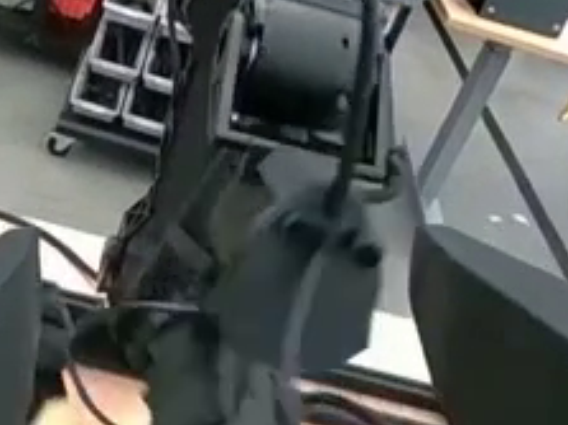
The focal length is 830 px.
Between the spot at (340, 34) and the spot at (72, 44), the greater distance from the camera belongs to the spot at (72, 44).
The spot at (406, 133) lies at roughly 3.54 m from the camera.
Between the spot at (548, 133) and the spot at (44, 151), the lens is nearest to the spot at (44, 151).
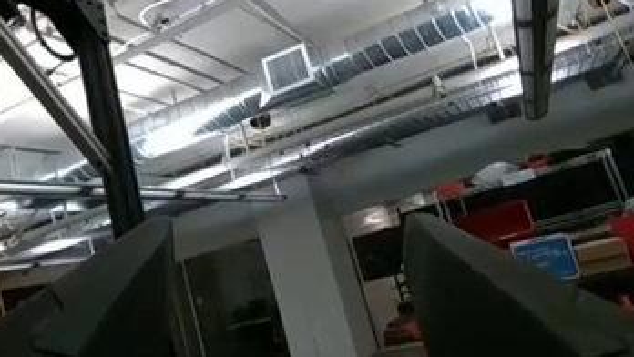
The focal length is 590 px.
Between the spot at (470, 195) and the spot at (97, 102), the greater distance from the camera belongs to the spot at (470, 195).
The spot at (357, 4) lies at roughly 4.17 m from the camera.
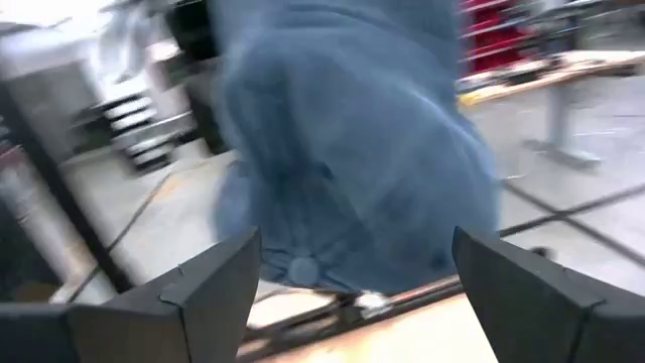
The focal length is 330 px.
Between the spot at (40, 347) and the spot at (496, 284), the greater distance from the camera belongs to the spot at (496, 284).
The spot at (342, 336) lies at roughly 0.67 m from the camera.
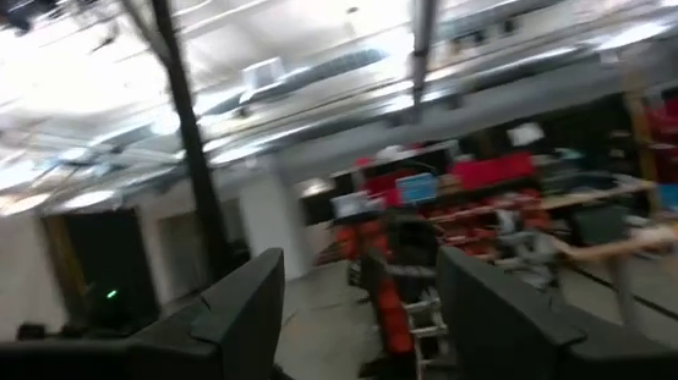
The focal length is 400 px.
Between the spot at (315, 148) and the spot at (279, 67), the greater distance from the camera belongs to the spot at (315, 148).
The spot at (469, 276) lies at roughly 0.09 m from the camera.
